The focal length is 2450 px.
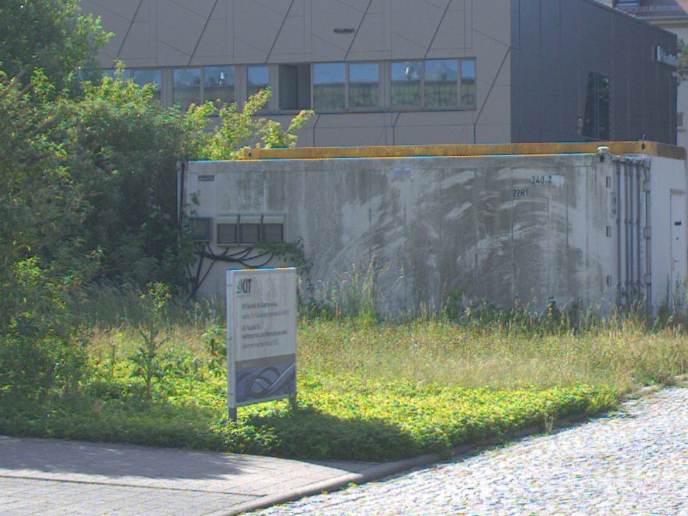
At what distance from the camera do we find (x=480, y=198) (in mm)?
32088

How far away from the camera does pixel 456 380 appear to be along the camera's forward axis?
2265 cm

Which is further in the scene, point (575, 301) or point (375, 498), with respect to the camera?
point (575, 301)

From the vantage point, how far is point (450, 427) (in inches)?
697

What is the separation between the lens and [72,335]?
23.0 meters

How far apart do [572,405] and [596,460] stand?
13.1 feet

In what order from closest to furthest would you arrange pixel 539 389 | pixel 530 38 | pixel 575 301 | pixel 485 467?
1. pixel 485 467
2. pixel 539 389
3. pixel 575 301
4. pixel 530 38

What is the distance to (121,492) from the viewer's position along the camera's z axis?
14.3 m

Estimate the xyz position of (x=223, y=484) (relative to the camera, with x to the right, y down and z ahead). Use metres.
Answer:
(-0.72, 1.36, 14.87)

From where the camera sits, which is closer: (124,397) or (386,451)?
(386,451)

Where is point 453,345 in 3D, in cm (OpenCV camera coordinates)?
(125, 99, 2790)

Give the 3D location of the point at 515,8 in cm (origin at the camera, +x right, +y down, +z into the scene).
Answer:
(547, -789, 7788)

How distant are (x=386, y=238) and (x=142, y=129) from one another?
3.80m

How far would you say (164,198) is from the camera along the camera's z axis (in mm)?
34571

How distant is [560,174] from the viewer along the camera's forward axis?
3171cm

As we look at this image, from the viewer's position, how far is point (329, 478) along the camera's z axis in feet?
50.7

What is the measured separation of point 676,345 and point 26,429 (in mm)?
10467

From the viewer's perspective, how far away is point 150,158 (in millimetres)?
32939

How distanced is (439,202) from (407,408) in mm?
13814

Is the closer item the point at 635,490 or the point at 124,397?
the point at 635,490

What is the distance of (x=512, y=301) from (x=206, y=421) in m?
14.2

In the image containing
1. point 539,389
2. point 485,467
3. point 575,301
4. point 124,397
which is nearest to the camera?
point 485,467

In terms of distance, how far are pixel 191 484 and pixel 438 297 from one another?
57.7ft
